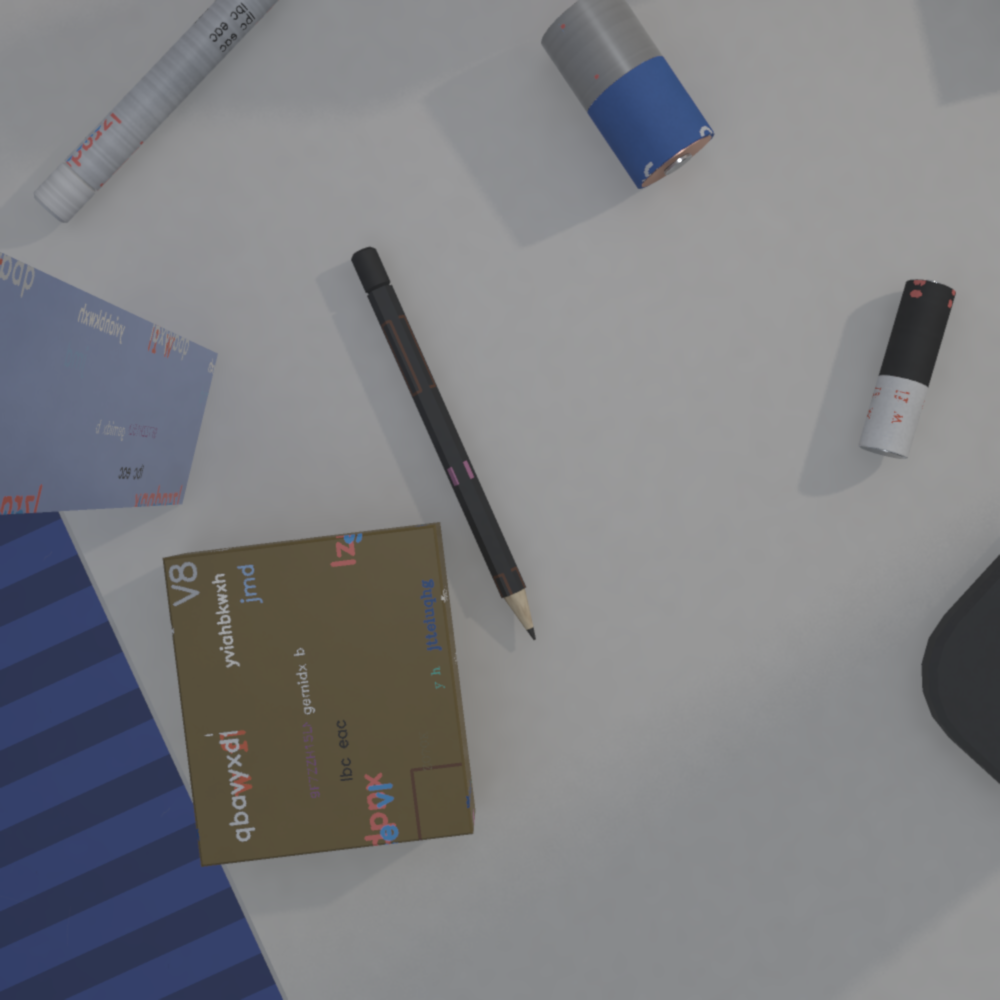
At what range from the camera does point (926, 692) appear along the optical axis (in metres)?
0.362

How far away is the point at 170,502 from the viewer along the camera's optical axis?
353 mm

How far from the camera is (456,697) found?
34.2 cm

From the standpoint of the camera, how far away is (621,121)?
34.4 centimetres

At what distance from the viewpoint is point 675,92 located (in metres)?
0.343

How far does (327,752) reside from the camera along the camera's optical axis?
1.120 feet

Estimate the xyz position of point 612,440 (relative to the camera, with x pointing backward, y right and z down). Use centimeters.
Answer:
(-36.7, 3.3, -1.8)

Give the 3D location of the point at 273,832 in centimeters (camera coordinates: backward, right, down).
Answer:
(-34.2, -6.2, 9.1)

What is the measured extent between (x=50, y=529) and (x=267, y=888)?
27.87 inches

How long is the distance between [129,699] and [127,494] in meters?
0.745

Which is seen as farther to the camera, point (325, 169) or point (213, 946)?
point (213, 946)

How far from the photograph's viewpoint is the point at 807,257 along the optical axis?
0.367 metres

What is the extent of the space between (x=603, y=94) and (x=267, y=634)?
0.574 feet

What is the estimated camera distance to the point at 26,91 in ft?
1.203

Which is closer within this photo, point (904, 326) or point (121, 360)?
point (121, 360)

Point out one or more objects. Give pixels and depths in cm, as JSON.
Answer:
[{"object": "pencil", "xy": [443, 433], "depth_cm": 36.0}, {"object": "box", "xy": [320, 694], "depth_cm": 34.1}]

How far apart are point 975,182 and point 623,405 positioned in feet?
0.402

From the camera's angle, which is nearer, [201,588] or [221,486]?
[201,588]
